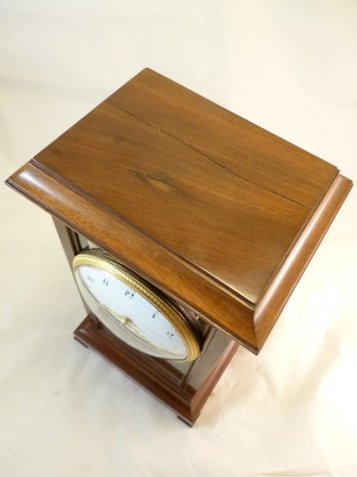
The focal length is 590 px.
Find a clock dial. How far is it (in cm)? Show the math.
Pixel: (133, 308)
Edges: (74, 259), (194, 358)
Span in pixels = √((194 - 74)² + (358 - 259)²) = 156 px
Physical span ≈ 11.4 cm
Depth = focal length · physical span / span in pixels = 590 · 11.4 / 156 = 43.1 cm
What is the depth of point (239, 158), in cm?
40.4
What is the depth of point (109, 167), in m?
0.385
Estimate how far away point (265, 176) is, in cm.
39.8
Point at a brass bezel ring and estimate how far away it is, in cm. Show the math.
Pixel: (144, 292)
Edges: (85, 250), (200, 350)
Span in pixels = √((200 - 85)² + (350 - 250)²) = 152 px
Physical span ≈ 10.3 cm
Depth = focal length · physical span / span in pixels = 590 · 10.3 / 152 = 40.0 cm
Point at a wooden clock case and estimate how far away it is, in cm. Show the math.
Pixel: (187, 220)
Edges: (101, 103), (269, 329)
Span in pixels = √((269 - 101)² + (329 - 103)²) = 282 px
Physical span ≈ 18.4 cm
Depth = focal length · physical span / span in pixels = 590 · 18.4 / 282 = 38.5 cm
